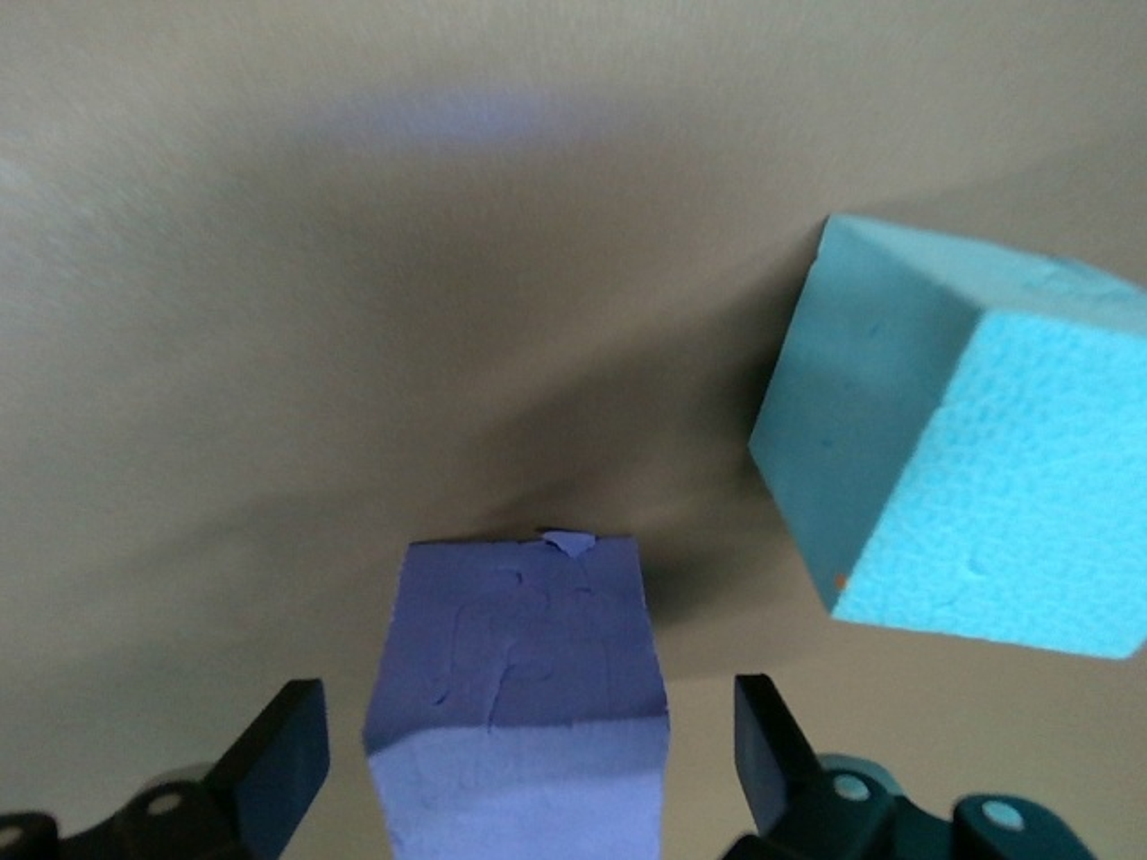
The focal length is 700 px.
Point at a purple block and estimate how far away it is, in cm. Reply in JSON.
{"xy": [515, 735], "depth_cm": 13.8}
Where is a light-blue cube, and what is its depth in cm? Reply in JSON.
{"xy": [950, 443], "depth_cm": 10.3}
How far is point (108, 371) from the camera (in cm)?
16.0
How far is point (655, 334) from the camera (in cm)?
15.8
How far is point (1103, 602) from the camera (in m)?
0.119
